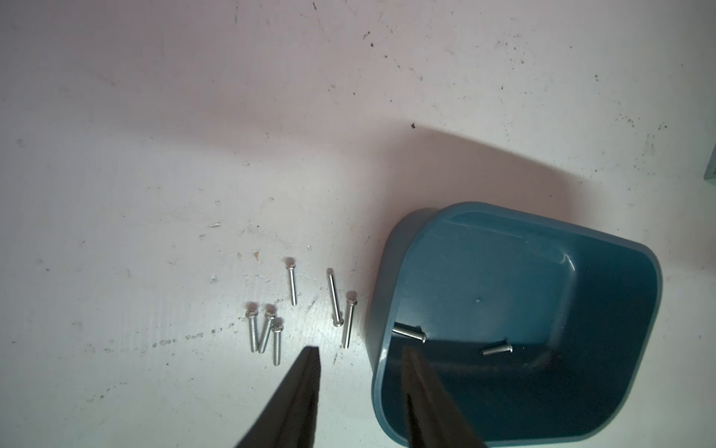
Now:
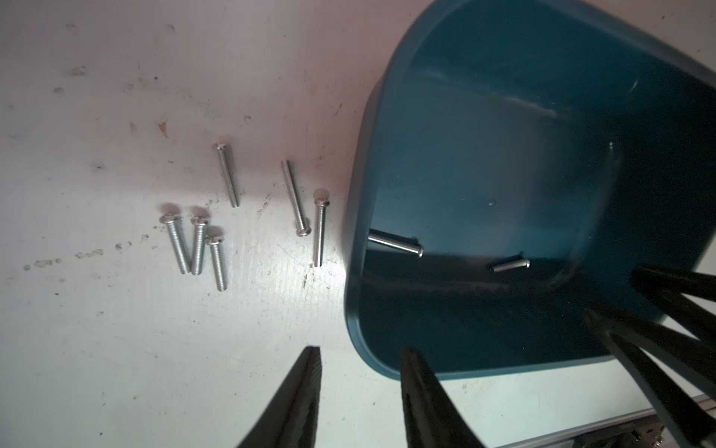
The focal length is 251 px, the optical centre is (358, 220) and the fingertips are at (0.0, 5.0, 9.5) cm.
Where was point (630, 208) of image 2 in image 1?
[591, 307]
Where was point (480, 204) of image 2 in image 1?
[471, 301]
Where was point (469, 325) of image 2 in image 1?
[463, 402]
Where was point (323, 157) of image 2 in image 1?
[355, 270]
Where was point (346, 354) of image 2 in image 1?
[362, 421]
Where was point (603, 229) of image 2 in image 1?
[572, 322]
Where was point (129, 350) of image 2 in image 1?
[203, 409]
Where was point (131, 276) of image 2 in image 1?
[216, 352]
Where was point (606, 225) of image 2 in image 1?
[573, 319]
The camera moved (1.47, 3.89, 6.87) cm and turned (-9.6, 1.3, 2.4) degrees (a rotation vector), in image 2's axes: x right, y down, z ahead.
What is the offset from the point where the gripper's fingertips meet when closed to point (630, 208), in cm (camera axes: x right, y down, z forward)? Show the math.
Match in image 1: (591, 307)
Lens distortion: small
Without the rotation = (591, 307) rotated by (9.6, -1.3, -2.4) degrees = (574, 252)
Shift in x = 574 − 630 = -56 px
Pixels from centre = 574 − 358 = 216 px
Depth = (focal length × move right − pixels from centre × move ahead) ÷ shift = (251 × 1.47 − 216 × 6.87) ÷ (-56) = (368.97 − 1483.92) ÷ (-56) = -1114.95 ÷ (-56) = 19.9 cm
Right of the camera ≈ 21.7 cm
Down from the camera ≈ -0.9 cm
From the fingertips = (right, down, depth) − fingertips = (21.7, -0.9, 19.9) − (0.0, 5.0, 9.5) = (21.7, -5.9, 10.4) cm
Between the fingers? no
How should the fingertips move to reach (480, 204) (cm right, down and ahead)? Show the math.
Match in image 1: (471, 301)
Lens distortion: small, but non-square pixels can throw off triangulation
Depth by eye ≈ 18.5 cm
Right of the camera = (x − centre x) × depth ÷ focal length = (480 − 358) × 18.5 ÷ 251 = 9.0 cm
Down from the camera = (y − centre y) × depth ÷ focal length = (204 − 220) × 18.5 ÷ 251 = -1.2 cm
From the fingertips = (right, down, depth) − fingertips = (9.0, -1.2, 18.5) − (0.0, 5.0, 9.5) = (9.0, -6.2, 9.0) cm
Between the fingers? no
